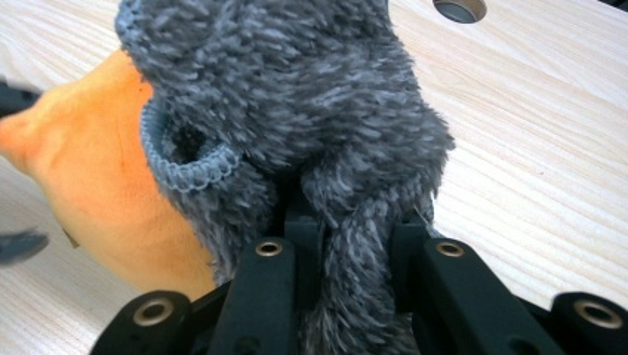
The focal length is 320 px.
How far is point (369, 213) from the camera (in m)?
0.077
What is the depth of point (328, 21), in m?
0.071
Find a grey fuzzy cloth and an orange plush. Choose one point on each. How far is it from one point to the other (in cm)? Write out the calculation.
Grey fuzzy cloth: pixel (286, 99), depth ≈ 7.0 cm
Orange plush: pixel (70, 138), depth ≈ 11.7 cm
Gap across the image ≈ 8.3 cm
Depth gap = 11.7 − 7.0 = 4.7 cm
Distance = √(gap across the image² + depth gap²) = √(8.3² + 4.7²) = 9.5 cm
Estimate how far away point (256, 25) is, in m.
0.068
